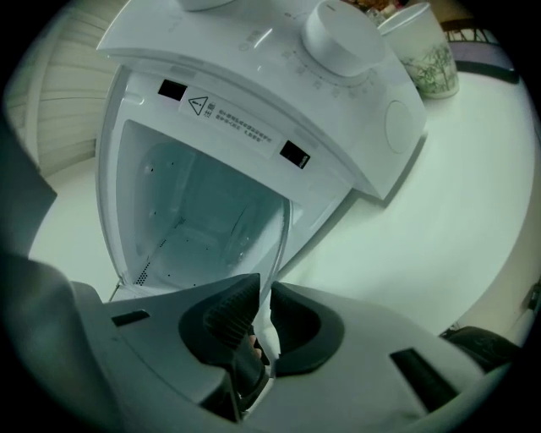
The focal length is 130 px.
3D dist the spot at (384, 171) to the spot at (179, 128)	152 mm.
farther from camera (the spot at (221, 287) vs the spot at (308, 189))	The spot at (308, 189).
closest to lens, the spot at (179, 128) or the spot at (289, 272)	The spot at (179, 128).
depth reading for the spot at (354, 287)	93 mm.
